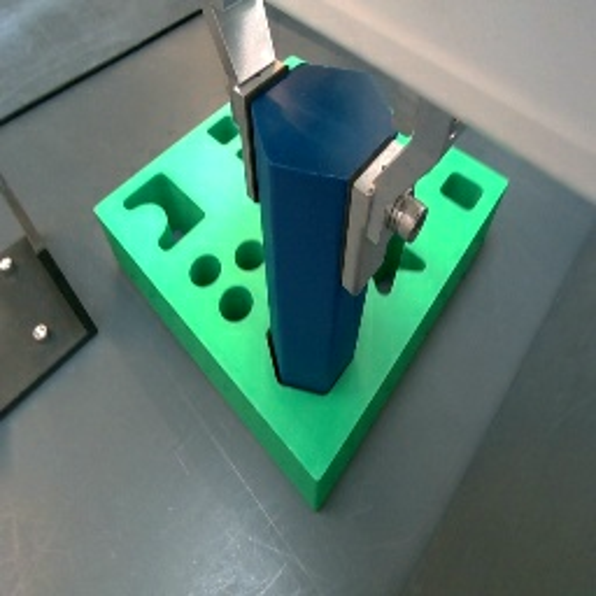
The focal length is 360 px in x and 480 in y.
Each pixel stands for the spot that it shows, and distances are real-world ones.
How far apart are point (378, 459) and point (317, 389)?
0.07m

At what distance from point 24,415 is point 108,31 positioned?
402mm

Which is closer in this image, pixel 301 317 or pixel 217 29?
pixel 217 29

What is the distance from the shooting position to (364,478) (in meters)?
0.23

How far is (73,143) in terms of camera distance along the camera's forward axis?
16.08 inches

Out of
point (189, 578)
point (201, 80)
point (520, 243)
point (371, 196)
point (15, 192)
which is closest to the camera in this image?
point (371, 196)

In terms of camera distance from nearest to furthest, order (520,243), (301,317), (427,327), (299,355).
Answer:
(301,317) < (299,355) < (427,327) < (520,243)

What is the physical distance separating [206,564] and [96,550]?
0.221ft

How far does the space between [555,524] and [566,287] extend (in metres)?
0.15

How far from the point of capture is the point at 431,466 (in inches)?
9.09

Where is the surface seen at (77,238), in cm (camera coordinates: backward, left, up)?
(-33.7, 19.9, 4.2)

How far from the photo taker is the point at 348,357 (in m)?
0.19

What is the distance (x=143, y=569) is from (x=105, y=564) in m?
0.02

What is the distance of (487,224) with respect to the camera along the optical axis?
283 millimetres

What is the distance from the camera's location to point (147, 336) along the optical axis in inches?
11.19

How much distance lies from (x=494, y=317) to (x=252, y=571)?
0.22 meters

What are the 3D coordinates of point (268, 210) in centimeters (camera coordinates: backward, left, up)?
(-12.2, 0.8, 2.2)

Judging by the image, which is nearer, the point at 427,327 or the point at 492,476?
the point at 492,476

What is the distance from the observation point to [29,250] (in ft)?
1.07

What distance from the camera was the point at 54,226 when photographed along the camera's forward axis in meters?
0.35

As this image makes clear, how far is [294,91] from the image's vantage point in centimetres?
12.3

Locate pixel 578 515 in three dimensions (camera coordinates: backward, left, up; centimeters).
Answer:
(-21.5, -17.1, -9.8)

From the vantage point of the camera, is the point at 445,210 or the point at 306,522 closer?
the point at 306,522
